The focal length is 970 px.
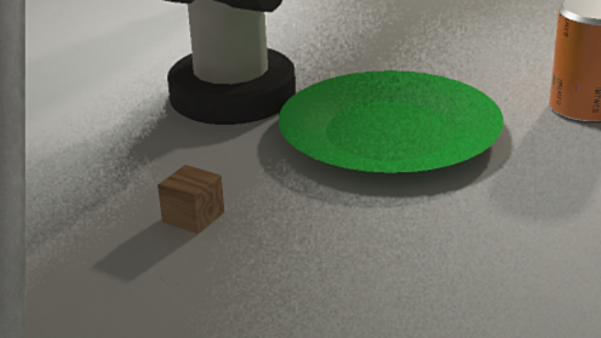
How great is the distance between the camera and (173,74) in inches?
40.66

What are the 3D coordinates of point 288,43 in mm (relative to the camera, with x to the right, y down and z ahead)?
(-14, -154, 1186)

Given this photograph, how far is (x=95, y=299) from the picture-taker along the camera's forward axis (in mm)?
753

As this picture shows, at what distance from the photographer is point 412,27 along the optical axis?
3.986ft

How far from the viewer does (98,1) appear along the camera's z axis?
134.0 cm

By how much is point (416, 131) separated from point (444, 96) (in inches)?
2.83

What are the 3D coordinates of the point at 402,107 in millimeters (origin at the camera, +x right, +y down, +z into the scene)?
(106, -64, 1015)

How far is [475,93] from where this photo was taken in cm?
100.6

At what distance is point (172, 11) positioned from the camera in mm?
1295

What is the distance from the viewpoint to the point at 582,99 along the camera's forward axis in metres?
0.96

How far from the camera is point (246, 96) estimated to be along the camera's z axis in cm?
98.7

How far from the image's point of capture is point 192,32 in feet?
3.29

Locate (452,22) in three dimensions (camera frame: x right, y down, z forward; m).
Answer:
(0.189, -0.183, 1.224)
